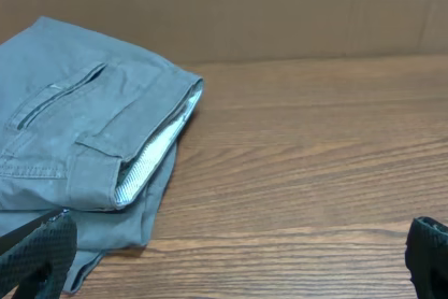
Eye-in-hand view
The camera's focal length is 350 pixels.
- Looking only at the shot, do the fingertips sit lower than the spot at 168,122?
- Yes.
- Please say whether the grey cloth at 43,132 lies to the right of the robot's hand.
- No.
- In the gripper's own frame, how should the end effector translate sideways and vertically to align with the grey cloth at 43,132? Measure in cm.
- 17.4 centimetres to the left, 8.1 centimetres down.
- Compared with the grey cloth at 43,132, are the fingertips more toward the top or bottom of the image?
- Bottom.
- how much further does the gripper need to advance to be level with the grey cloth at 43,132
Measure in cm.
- 19.0 centimetres.
